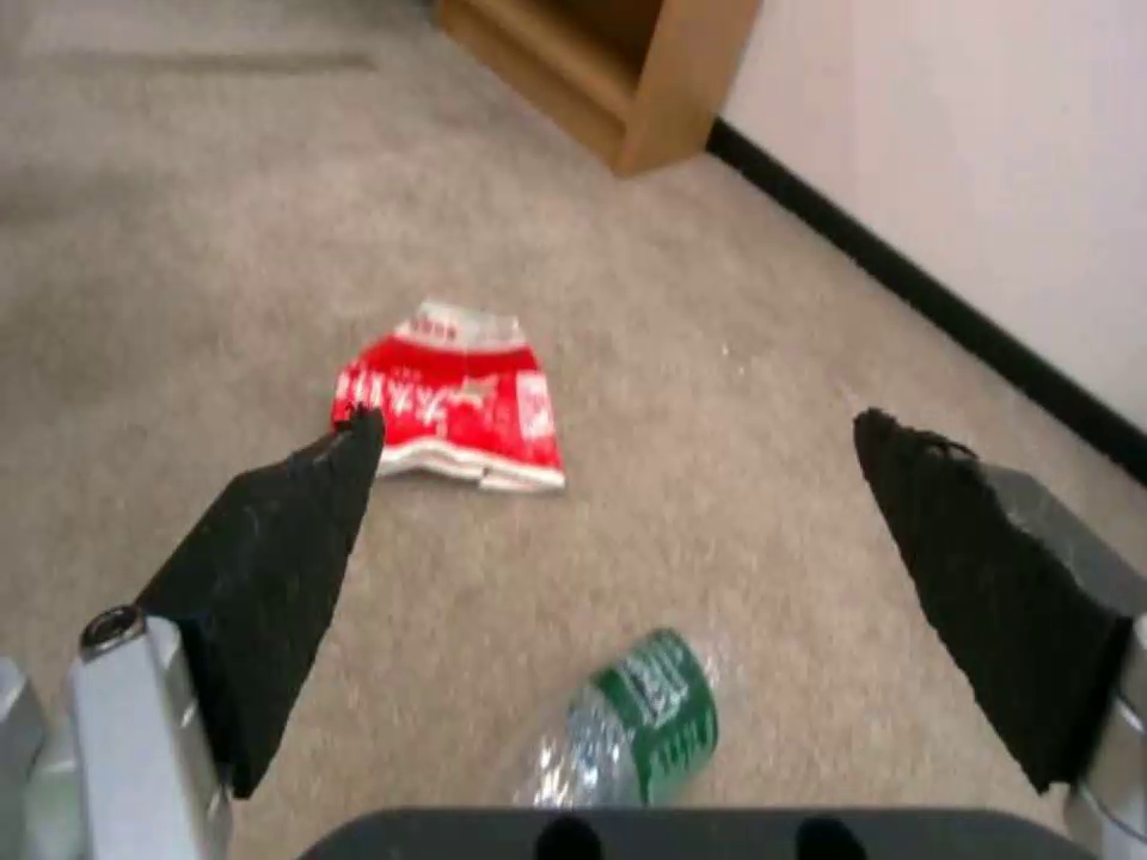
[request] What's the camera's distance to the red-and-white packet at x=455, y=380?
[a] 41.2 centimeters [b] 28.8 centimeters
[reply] a
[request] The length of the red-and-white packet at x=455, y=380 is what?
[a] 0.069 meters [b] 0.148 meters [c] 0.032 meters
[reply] b
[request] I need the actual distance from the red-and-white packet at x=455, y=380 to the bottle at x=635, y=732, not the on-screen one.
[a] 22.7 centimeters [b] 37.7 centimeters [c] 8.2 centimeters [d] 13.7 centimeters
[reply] a
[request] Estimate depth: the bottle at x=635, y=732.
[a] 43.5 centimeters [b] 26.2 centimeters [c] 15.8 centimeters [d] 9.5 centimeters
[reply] b
